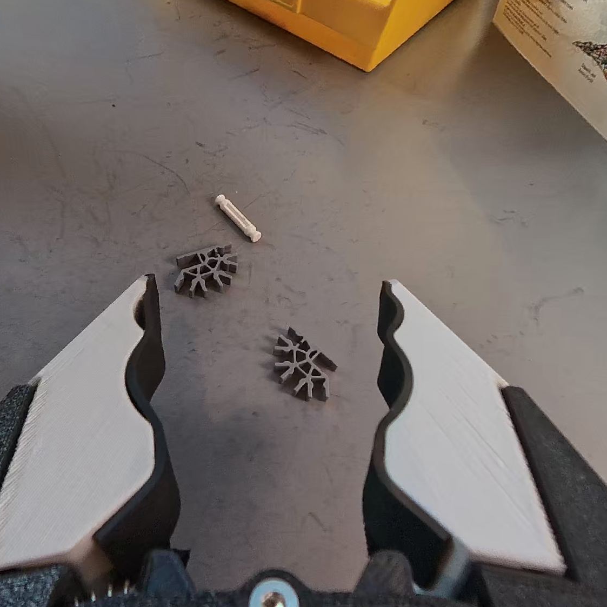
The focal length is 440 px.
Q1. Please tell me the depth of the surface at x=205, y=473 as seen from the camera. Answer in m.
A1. The depth is 0.163 m.

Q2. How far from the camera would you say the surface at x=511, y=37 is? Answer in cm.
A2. About 38.8 cm from the camera.

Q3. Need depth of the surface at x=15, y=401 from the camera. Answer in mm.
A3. About 81 mm.

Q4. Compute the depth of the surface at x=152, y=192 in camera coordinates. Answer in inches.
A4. Close to 9.2 in.

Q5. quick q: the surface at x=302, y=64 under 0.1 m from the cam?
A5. no

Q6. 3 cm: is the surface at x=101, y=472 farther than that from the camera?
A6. yes

